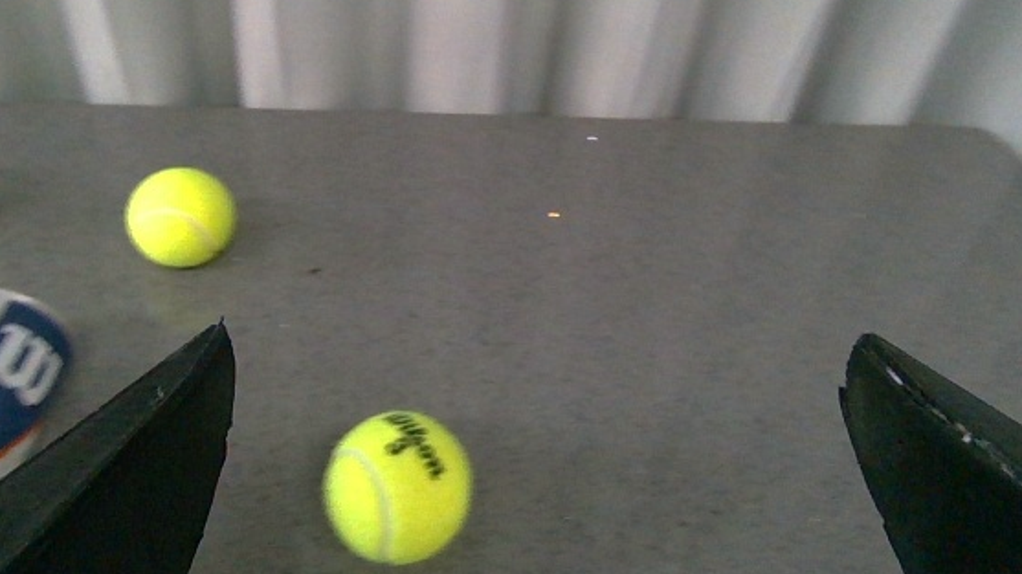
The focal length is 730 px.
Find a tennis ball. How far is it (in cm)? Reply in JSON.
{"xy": [397, 475], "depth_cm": 32.1}
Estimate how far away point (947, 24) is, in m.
0.709
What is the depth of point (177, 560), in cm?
8.6
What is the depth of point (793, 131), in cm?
74.9
